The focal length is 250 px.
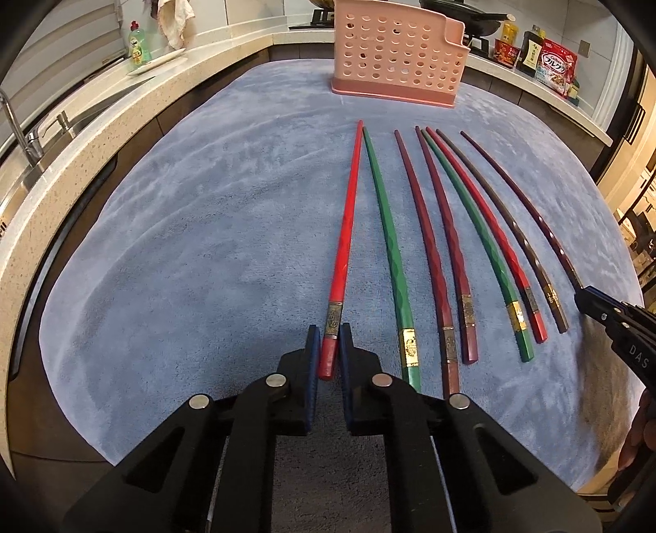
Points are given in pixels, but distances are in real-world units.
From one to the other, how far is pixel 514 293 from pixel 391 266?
8.9cm

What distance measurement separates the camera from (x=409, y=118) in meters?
0.25

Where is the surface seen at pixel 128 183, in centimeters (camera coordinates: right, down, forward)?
(-20.8, -8.5, 18.9)

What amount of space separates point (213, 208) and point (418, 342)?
161mm

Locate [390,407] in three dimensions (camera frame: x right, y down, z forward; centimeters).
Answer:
(1.8, 4.1, 6.4)

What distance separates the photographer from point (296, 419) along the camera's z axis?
0.06 m

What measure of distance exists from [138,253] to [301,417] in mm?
163

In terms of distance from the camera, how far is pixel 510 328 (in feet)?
0.41

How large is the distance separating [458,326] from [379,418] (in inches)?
3.46

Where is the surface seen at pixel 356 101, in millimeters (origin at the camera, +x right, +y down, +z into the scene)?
(35, -211, 271)

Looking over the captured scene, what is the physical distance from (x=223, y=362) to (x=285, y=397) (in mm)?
59

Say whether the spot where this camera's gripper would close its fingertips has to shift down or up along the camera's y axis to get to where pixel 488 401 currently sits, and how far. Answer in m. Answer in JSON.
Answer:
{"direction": "down", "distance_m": 0.040}

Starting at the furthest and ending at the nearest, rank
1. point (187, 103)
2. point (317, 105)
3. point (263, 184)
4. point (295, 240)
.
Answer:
point (187, 103) → point (317, 105) → point (263, 184) → point (295, 240)

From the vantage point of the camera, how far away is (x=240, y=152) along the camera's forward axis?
0.20 m

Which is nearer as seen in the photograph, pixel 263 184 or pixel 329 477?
pixel 329 477

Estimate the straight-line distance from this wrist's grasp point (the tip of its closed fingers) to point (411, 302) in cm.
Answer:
4.9

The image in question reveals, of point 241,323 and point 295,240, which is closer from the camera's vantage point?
point 241,323

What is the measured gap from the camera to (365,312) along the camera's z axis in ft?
0.43

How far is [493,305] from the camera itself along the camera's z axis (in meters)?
0.13

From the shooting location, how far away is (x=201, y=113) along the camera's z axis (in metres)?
0.26

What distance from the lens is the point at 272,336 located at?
0.12 meters

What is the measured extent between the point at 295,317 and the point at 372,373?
5.7cm

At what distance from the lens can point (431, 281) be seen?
0.464 feet

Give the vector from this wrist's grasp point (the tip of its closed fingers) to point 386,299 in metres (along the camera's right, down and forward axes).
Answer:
(0.032, -0.017, 0.005)

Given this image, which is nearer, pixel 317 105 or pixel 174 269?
pixel 174 269

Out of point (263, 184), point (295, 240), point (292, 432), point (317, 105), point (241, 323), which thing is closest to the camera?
point (292, 432)

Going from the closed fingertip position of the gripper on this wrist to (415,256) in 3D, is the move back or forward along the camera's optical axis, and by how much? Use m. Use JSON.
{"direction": "forward", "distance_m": 0.020}
